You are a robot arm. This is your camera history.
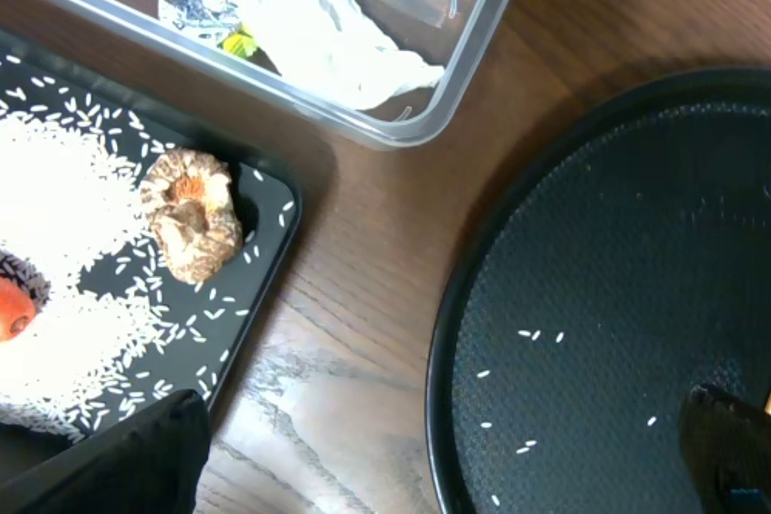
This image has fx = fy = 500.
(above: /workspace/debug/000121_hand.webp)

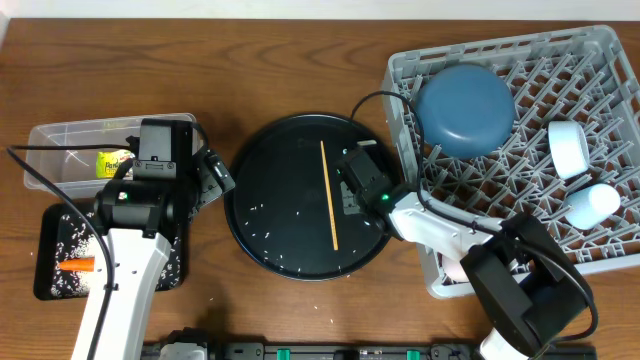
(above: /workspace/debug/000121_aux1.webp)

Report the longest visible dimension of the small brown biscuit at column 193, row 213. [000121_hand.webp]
roughly 6.4 centimetres
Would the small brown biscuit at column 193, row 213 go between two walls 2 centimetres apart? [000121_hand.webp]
no
